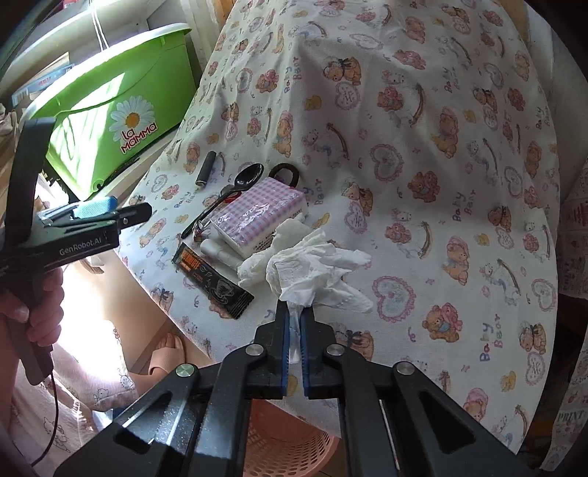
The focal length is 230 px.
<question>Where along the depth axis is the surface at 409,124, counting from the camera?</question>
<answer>From the lens, the surface at 409,124 is about 16.1 cm away.</answer>
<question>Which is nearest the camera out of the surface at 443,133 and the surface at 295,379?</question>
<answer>Comparing how far the surface at 443,133 and the surface at 295,379 are from the camera, the nearer is the surface at 295,379.</answer>
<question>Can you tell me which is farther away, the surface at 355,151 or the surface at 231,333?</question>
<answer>Of the surface at 355,151 and the surface at 231,333, the more remote from the camera is the surface at 355,151.</answer>
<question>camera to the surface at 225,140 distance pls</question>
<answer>In this image, the depth of the surface at 225,140 is roughly 27.2 cm.</answer>
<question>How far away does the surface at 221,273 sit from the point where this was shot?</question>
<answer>From the lens, the surface at 221,273 is about 18.6 cm away.</answer>
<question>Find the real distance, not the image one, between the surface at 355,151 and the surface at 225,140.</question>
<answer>A straight line from the surface at 355,151 to the surface at 225,140 would be 17.6 cm long.</answer>
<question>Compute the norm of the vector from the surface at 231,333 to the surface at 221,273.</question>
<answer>The surface at 221,273 lies at a distance from the surface at 231,333 of about 5.6 cm.</answer>
